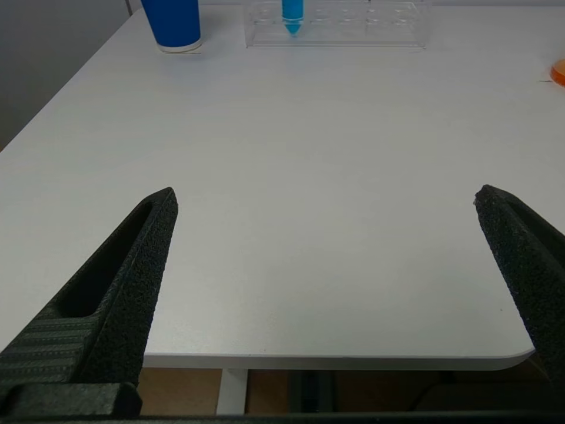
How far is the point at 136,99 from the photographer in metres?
0.473

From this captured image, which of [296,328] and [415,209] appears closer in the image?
[296,328]

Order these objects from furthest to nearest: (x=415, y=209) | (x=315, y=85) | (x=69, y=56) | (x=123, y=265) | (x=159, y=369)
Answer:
(x=69, y=56)
(x=315, y=85)
(x=415, y=209)
(x=159, y=369)
(x=123, y=265)

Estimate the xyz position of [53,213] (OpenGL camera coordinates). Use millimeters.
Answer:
(-202, -1, -344)

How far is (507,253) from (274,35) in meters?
0.523

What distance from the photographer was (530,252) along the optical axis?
90 mm

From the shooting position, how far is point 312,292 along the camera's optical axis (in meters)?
0.275

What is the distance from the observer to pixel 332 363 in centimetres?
24.0

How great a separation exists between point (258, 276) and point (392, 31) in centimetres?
45.5

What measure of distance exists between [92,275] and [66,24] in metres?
0.807

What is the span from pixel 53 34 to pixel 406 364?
0.836m

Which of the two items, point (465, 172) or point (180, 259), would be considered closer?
point (180, 259)

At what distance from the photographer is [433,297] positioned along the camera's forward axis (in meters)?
0.267

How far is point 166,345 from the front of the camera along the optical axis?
0.252 m

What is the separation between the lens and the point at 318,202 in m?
0.339

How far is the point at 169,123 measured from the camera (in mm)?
436

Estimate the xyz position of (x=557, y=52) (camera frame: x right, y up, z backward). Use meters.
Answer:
(0.385, 0.223, -0.507)

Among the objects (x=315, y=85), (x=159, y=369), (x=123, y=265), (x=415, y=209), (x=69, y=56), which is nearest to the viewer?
(x=123, y=265)

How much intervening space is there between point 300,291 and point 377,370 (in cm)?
7.5

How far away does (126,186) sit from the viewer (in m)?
0.366

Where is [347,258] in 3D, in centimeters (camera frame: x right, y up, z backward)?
(5.1, -3.6, -29.4)

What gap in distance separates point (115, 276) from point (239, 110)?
385 millimetres

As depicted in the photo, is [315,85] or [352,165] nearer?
[352,165]
